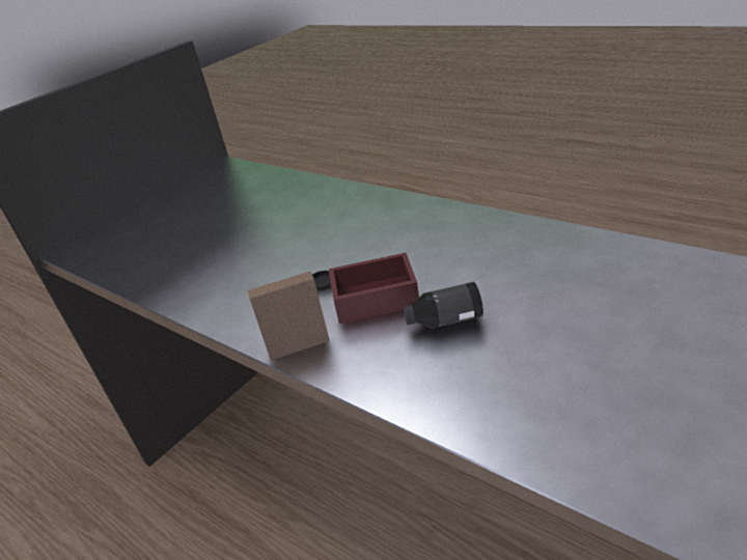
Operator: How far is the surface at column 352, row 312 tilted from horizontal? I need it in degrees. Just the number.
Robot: 90
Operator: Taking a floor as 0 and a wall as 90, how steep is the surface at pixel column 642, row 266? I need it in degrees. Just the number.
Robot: 0
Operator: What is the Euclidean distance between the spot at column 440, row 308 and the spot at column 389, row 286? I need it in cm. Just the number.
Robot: 10.2
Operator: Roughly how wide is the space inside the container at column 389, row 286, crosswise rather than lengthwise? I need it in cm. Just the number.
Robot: 8.0
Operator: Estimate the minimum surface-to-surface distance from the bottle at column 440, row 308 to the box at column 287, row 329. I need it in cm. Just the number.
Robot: 12.4
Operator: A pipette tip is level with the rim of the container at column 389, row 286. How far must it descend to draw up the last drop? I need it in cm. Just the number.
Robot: 4.1
